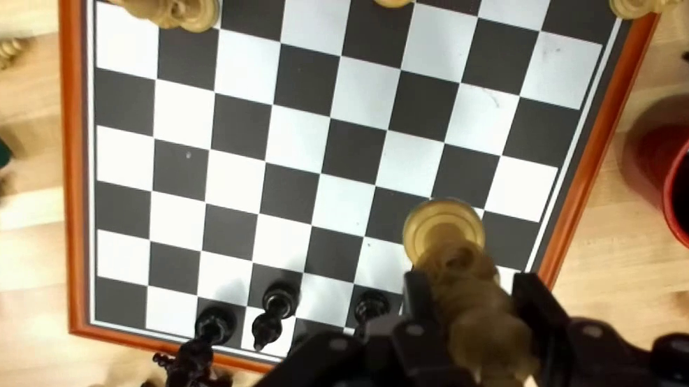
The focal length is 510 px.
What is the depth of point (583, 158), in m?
0.346
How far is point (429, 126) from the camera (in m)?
0.344
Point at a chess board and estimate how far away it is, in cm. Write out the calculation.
Location: (271, 130)
Endpoints: (66, 185), (589, 185)
Apparent size = 589 − 66 = 523 px
True size ≈ 37.9 cm
Distance = focal length × true size / apparent size = 510 × 37.9 / 523 = 37.0 cm
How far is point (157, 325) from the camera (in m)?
0.419
